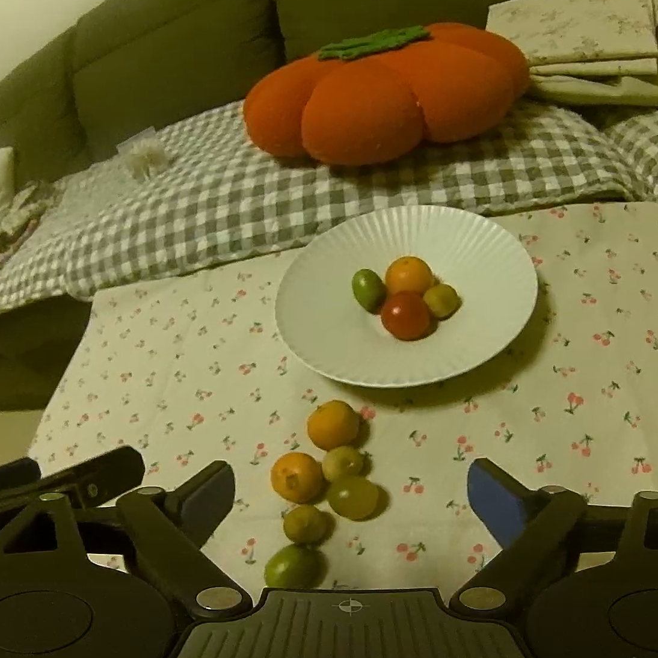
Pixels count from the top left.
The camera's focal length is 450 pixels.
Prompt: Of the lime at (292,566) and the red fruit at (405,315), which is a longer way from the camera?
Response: The red fruit

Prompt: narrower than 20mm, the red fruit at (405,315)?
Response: Nope

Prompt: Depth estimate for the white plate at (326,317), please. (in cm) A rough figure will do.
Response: 38cm

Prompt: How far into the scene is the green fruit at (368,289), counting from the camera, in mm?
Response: 373mm

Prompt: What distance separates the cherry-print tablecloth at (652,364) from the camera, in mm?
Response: 285mm

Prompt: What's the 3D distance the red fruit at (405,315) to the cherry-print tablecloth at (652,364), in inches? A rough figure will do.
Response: 8in

